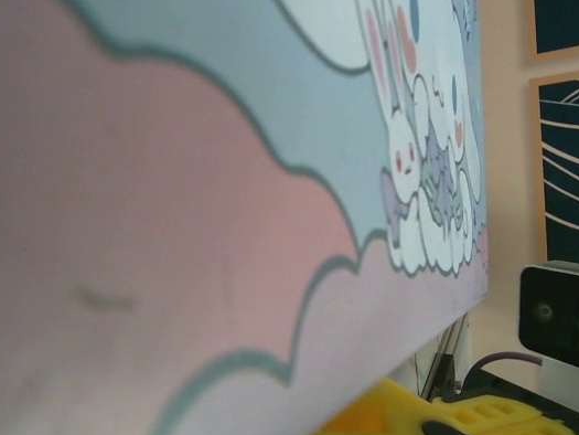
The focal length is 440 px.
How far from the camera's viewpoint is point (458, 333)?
0.59 m

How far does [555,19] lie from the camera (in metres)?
0.57

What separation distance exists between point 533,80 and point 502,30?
0.08 meters

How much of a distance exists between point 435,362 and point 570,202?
12.84 inches

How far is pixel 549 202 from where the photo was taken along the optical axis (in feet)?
2.02

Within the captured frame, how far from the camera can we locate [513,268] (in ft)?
2.14

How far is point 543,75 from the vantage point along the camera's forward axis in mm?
590

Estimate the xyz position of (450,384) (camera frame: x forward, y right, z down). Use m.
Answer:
(0.484, 0.176, 0.183)

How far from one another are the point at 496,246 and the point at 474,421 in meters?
0.54

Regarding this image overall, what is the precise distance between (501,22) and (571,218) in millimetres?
283

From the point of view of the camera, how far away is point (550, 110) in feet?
1.95

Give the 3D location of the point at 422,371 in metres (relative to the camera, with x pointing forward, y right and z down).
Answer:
(0.407, 0.123, 0.142)

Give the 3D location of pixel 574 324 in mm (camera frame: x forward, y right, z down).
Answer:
(193, 123, 46)

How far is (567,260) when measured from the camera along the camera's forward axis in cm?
62.0

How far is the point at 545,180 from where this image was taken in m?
0.61

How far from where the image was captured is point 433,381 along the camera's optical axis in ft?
1.44

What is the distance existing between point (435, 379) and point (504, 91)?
0.41 metres

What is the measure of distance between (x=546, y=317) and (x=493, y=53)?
0.52m
